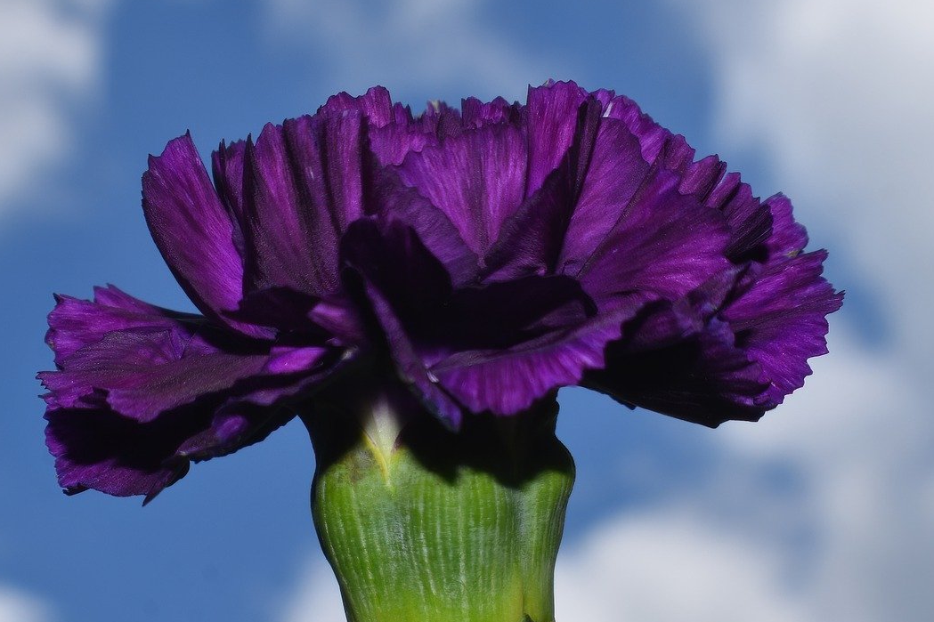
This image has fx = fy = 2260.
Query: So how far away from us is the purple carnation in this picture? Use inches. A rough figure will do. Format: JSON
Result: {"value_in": 7}
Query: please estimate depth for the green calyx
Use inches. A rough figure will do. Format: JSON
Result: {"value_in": 7}
